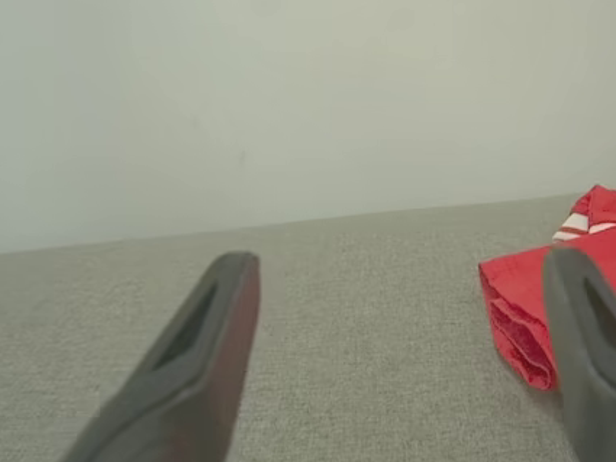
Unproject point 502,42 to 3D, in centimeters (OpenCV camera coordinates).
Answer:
(15.9, -15.5, 56.7)

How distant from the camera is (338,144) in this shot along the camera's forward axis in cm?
62.0

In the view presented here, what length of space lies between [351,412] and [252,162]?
37.9 centimetres

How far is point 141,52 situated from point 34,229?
0.649ft

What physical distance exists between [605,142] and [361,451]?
42.6 centimetres

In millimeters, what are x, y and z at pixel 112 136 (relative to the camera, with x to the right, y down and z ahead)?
(-163, -81, 646)

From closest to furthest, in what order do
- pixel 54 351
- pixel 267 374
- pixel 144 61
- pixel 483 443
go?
pixel 483 443, pixel 267 374, pixel 54 351, pixel 144 61

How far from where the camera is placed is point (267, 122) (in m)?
0.62

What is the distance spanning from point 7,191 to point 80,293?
0.29 metres

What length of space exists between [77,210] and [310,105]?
0.768 feet

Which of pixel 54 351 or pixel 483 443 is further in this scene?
pixel 54 351

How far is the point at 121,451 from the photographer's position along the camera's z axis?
0.08m

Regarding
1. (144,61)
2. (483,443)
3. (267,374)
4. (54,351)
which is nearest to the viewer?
(483,443)

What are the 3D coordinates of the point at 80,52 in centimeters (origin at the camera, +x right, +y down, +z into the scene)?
(-18.1, -14.5, 62.1)

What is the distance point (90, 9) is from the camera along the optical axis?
605 millimetres

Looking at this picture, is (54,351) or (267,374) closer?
(267,374)

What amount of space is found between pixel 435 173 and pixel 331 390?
0.35 m

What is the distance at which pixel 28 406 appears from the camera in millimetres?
333

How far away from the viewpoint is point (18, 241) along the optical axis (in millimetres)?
696

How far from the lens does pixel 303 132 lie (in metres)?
0.62

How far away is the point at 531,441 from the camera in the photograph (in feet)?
0.83

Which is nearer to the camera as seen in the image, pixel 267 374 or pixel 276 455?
pixel 276 455

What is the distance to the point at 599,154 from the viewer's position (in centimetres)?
59.0
